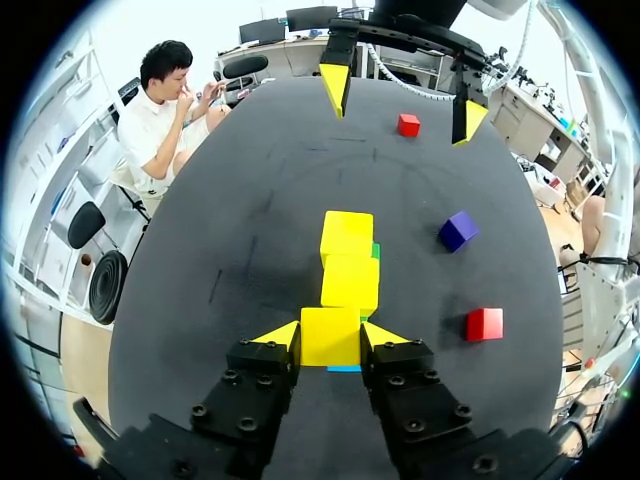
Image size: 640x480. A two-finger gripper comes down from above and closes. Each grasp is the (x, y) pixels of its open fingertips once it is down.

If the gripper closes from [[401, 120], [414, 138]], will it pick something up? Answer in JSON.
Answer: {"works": true}

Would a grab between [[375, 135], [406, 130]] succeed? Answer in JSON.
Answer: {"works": false, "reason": "finger_hits_object"}

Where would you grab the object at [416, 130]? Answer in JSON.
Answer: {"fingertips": [[391, 130], [420, 128]]}

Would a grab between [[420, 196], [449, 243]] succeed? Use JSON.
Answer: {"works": false, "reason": "finger_hits_object"}

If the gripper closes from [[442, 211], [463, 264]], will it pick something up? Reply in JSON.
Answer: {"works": true}

